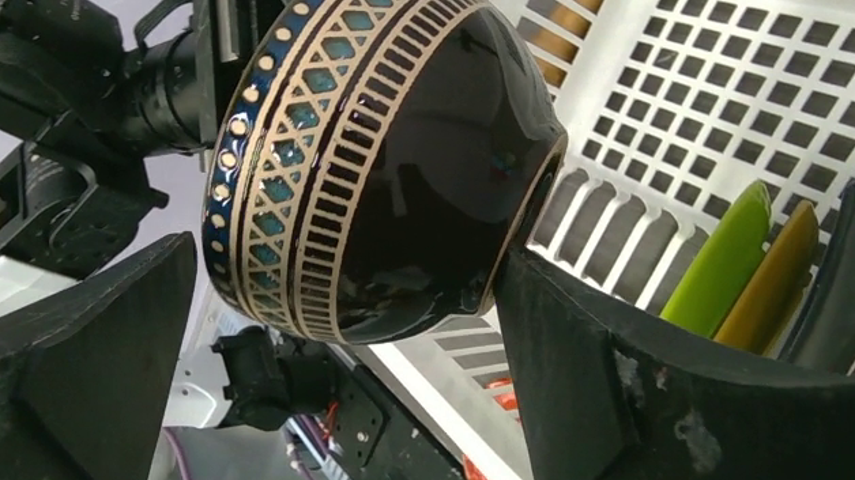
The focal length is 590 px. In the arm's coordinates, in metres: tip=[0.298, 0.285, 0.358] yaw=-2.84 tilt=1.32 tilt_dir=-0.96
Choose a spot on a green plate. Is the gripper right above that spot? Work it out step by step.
Green plate: pixel (727, 263)
Spot straight below the gripper: (340, 250)
Gap right in the picture ~ 0.022 m
Gap up in the picture ~ 0.018 m, after correcting for the viewing angle (in raw pixels, the point is below the landing spot)
Picture right, in the arm's axes = (cos(yaw), sin(yaw)) = (cos(-2.84), sin(-2.84)) = (-0.955, -0.297)
Picture up, in the arm's axes = (-sin(yaw), cos(yaw)) = (0.297, -0.955)
Move = gap right * picture right + gap up * picture up = 0.022 * (-0.955, -0.297) + 0.018 * (0.297, -0.955) = (-0.016, -0.024) m
New position = tip + move = (0.298, 0.285) + (-0.016, -0.024) = (0.282, 0.261) m
Distance to move = sqrt((-0.016)**2 + (-0.024)**2) = 0.029 m
Lined up (within 0.02 m)? 0.029 >= 0.02, so no
